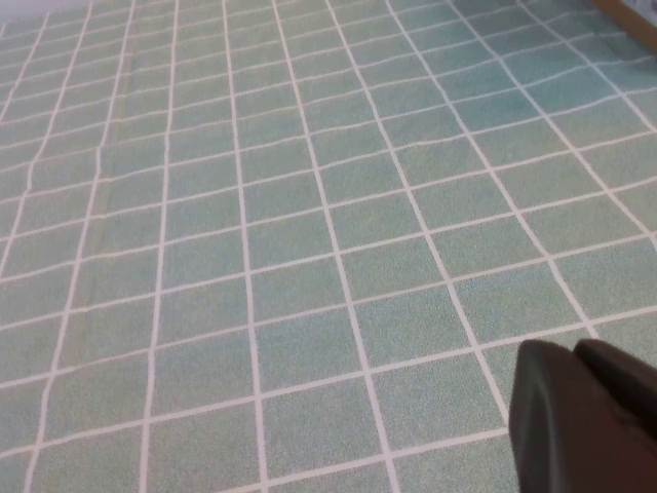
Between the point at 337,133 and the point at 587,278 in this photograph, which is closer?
the point at 587,278

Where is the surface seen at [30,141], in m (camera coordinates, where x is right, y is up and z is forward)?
(-0.233, 0.090, 0.496)

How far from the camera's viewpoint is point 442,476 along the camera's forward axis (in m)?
0.229

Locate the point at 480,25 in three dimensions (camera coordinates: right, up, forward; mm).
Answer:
(123, 181, 493)

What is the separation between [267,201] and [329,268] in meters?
0.076

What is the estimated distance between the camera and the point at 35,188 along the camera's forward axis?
0.441 m

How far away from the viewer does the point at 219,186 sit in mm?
399

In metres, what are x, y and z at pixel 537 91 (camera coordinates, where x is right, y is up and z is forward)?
(0.138, 0.106, 0.406)

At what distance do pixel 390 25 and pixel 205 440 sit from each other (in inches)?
15.51

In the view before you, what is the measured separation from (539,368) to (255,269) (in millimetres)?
246

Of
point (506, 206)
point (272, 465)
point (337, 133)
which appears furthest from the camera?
point (337, 133)

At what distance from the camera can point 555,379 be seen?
0.092m

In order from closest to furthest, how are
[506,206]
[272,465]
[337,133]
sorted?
[272,465]
[506,206]
[337,133]

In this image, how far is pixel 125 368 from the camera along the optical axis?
29.9 centimetres

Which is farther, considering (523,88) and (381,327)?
(523,88)

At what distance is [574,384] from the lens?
90 millimetres

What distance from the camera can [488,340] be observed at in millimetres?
270

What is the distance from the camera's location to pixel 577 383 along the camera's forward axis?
0.091m

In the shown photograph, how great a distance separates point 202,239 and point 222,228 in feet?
0.044

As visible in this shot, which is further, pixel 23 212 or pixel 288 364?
pixel 23 212

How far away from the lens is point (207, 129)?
0.456 m

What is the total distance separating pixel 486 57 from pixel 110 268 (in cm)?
30.0

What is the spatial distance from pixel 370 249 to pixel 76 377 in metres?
0.159
